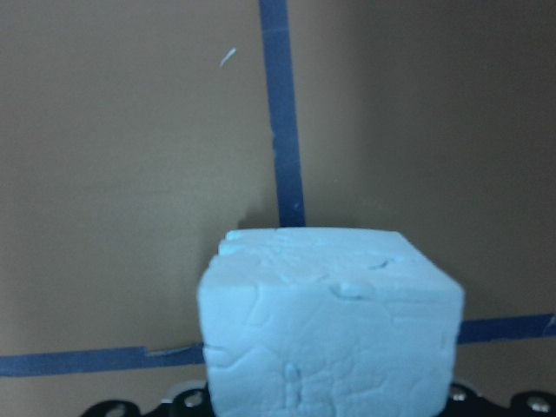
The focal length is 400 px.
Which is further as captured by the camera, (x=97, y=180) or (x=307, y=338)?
(x=97, y=180)

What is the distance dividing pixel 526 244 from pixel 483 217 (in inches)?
0.81

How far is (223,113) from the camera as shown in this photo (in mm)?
151

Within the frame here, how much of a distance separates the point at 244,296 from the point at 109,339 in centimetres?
9.9

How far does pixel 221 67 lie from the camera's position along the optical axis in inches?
5.85

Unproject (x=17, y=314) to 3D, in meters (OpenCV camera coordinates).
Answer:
(-0.108, 0.043, 0.166)

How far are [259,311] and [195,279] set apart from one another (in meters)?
0.07

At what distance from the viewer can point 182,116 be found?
5.98 inches

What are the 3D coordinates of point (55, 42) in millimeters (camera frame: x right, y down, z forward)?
(-83, -62, 148)

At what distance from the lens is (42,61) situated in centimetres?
14.9

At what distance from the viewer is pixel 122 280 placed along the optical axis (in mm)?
163

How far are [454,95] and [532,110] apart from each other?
30 millimetres

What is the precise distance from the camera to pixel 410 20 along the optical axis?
0.14 m

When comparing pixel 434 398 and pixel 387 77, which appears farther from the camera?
pixel 387 77

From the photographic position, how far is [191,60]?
148 millimetres

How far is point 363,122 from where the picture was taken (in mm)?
151

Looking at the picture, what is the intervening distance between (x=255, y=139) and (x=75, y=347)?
11.4 centimetres

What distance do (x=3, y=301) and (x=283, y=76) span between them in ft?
0.48

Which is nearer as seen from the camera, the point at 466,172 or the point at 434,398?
the point at 434,398

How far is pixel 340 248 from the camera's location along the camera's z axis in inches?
5.02

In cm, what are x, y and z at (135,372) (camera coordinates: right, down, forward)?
(-6.1, 6.8, 16.9)
